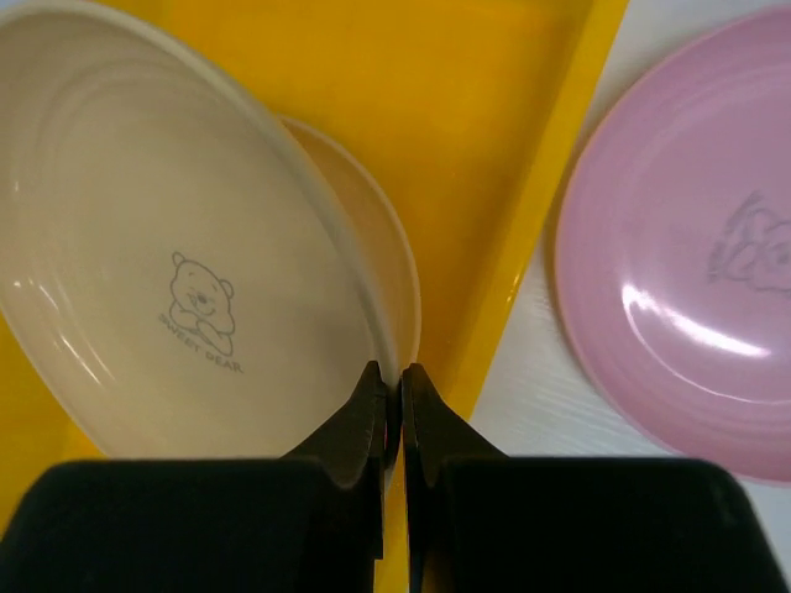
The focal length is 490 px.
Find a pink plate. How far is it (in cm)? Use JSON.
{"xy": [674, 262], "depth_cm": 22.7}
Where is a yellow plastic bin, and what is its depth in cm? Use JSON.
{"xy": [457, 98], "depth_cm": 23.9}
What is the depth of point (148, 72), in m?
0.13
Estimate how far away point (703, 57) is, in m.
0.21
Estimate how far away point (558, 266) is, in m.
0.23
